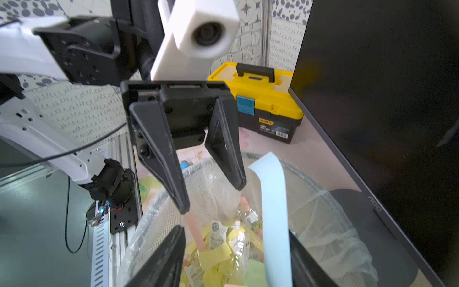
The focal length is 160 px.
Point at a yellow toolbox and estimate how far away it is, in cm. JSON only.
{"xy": [271, 115], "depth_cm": 54.1}
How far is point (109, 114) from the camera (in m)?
0.648
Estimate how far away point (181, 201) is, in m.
0.111
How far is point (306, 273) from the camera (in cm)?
6.2
